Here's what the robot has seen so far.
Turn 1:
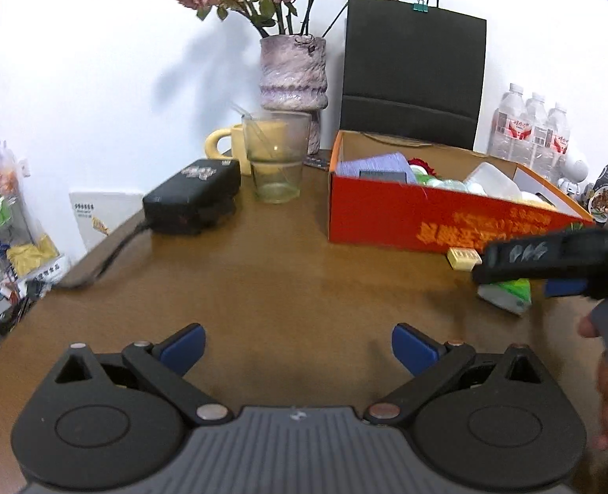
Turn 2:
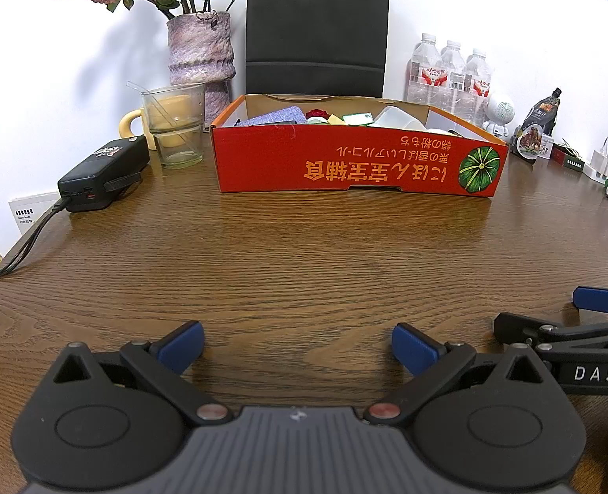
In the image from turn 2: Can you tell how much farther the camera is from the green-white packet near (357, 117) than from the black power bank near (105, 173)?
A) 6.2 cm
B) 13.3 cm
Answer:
B) 13.3 cm
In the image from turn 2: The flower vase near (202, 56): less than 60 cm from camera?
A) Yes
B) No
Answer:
A) Yes
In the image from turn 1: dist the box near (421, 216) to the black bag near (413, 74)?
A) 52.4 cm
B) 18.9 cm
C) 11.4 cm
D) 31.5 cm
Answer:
D) 31.5 cm
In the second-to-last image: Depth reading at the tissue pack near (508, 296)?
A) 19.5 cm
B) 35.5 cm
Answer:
A) 19.5 cm
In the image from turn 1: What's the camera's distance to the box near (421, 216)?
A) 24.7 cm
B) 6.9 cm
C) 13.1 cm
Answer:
A) 24.7 cm
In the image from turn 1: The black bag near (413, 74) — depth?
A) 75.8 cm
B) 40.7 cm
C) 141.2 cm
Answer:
B) 40.7 cm
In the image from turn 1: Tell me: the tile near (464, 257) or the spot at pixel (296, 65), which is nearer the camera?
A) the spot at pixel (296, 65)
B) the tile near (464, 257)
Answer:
B) the tile near (464, 257)
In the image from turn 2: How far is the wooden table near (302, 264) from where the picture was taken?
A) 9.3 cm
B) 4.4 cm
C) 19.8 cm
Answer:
C) 19.8 cm
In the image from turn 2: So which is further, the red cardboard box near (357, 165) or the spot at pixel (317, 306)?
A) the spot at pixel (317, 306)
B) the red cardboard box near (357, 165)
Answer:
B) the red cardboard box near (357, 165)
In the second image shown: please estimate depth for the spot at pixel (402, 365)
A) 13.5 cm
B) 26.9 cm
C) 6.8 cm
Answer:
A) 13.5 cm
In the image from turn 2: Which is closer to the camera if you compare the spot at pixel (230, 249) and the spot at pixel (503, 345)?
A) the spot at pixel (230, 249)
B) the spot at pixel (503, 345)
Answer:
B) the spot at pixel (503, 345)
